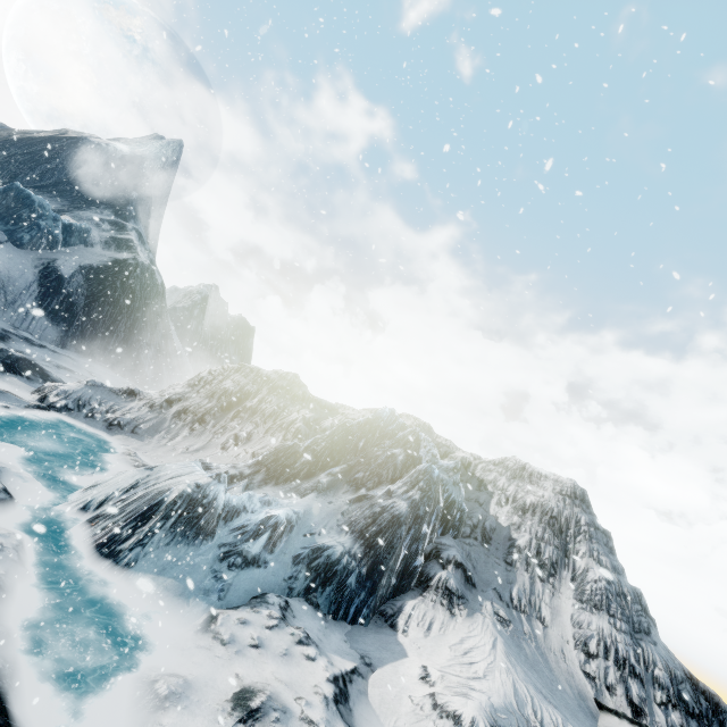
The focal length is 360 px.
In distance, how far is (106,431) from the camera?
1245 centimetres

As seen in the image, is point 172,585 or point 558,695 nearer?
point 172,585

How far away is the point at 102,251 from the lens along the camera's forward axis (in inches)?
1415

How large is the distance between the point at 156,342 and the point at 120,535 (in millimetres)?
34091

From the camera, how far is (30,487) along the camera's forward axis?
661 centimetres

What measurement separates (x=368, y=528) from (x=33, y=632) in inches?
249

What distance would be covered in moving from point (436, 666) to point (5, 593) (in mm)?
6494

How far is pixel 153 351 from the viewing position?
1361 inches

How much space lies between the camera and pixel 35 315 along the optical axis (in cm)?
2630

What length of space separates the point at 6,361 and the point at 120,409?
439 cm

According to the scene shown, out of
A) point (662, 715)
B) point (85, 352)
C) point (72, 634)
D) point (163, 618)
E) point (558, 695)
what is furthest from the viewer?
point (85, 352)

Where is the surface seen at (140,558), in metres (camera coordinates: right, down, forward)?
(-3.51, 3.06, 5.72)

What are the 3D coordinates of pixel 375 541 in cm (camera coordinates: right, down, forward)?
(28, 424, 867)

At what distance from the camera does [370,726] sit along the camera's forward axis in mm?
4902

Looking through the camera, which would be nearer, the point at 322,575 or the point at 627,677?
the point at 322,575

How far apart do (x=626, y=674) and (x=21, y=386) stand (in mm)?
19301

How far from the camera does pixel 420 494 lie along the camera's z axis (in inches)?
409

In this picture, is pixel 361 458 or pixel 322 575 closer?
pixel 322 575

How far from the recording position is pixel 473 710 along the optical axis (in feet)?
17.4

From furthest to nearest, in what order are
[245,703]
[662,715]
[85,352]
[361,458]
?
[85,352]
[361,458]
[662,715]
[245,703]

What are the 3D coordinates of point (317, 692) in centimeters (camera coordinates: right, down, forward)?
(-58, 418, 462)

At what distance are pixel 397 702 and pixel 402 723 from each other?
29cm

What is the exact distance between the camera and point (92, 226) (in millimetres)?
37594
